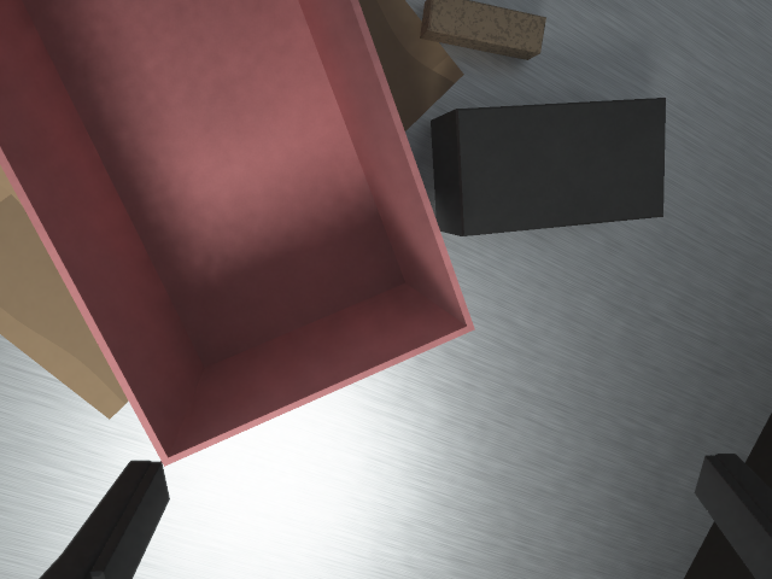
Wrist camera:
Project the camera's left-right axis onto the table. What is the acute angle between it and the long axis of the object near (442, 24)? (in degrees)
8 degrees
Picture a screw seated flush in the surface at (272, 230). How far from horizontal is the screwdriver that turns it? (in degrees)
90 degrees
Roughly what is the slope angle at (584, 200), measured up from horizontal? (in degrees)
0 degrees
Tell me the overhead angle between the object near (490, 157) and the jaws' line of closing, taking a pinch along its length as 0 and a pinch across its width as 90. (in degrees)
4 degrees
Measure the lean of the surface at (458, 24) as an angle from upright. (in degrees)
90 degrees
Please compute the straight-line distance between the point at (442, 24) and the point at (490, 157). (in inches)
2 inches
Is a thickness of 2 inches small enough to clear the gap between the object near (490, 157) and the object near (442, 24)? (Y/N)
N
